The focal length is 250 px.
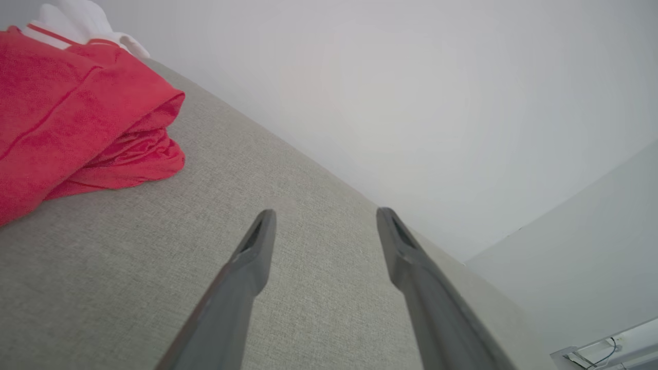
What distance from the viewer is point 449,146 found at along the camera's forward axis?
589 mm

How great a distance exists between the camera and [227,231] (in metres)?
0.230

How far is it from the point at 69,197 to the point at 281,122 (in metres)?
0.423

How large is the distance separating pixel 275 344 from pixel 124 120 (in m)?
0.196

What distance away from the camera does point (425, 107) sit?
0.541 meters

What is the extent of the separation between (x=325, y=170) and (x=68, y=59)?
31.1 centimetres

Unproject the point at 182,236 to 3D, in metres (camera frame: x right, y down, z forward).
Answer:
(-0.119, 0.048, 0.204)

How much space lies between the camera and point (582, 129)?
1.839 ft

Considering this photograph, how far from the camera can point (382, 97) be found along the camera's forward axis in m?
0.533

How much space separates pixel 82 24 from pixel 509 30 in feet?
2.082

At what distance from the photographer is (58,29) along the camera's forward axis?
0.648 ft

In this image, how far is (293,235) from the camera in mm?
270

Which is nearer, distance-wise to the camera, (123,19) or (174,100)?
(174,100)

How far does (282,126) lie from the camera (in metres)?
0.570

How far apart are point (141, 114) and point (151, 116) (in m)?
0.020

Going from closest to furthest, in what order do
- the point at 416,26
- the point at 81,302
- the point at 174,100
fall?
the point at 81,302 < the point at 174,100 < the point at 416,26

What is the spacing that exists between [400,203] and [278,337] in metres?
0.544

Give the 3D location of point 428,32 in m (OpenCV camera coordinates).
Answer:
(0.191, -0.275, 0.466)

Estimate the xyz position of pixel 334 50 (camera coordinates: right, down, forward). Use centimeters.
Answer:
(1.3, -24.9, 48.9)

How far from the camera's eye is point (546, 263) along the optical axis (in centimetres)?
88.1

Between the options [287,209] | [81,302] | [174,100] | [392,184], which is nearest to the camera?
[81,302]

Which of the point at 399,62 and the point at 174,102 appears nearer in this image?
the point at 174,102

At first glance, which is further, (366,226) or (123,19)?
(123,19)
